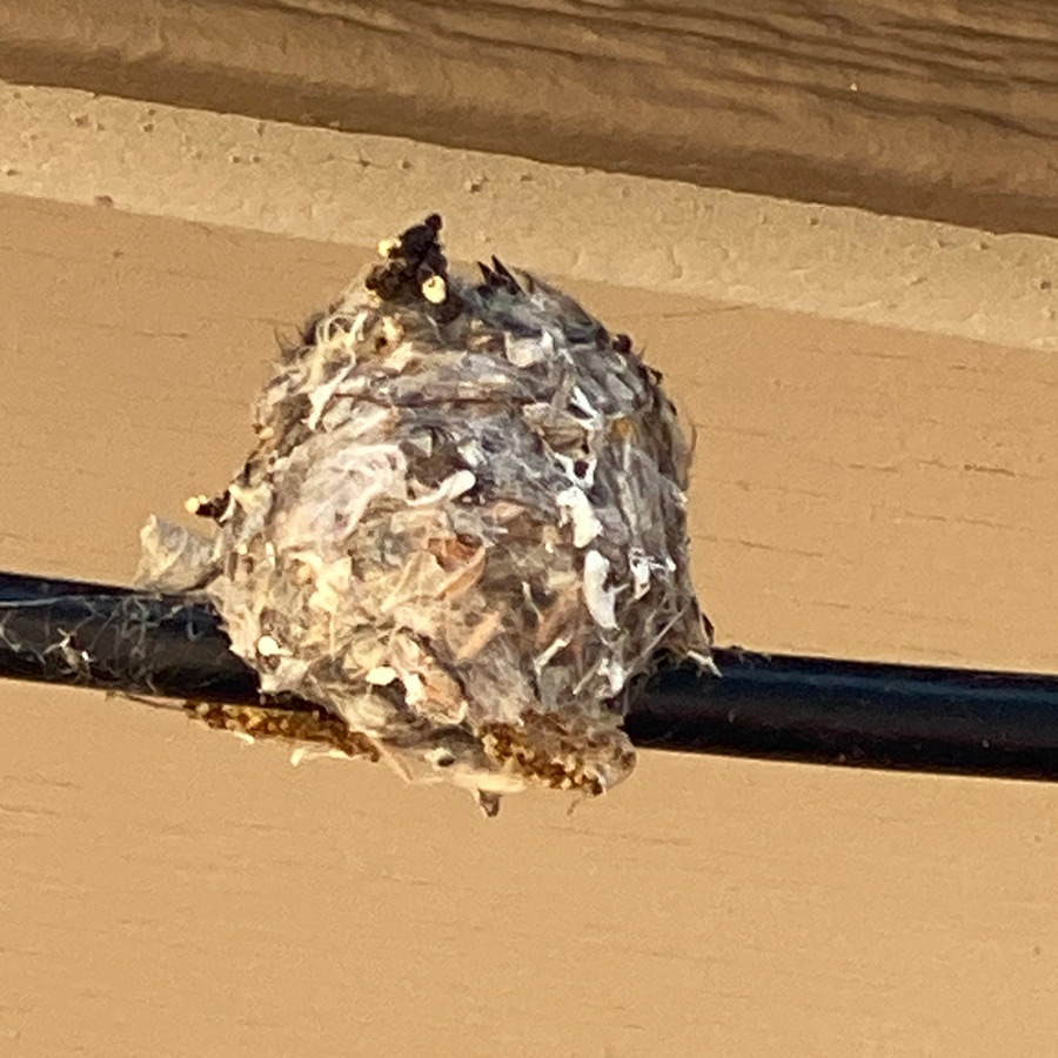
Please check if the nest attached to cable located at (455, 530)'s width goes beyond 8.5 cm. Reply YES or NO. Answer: NO
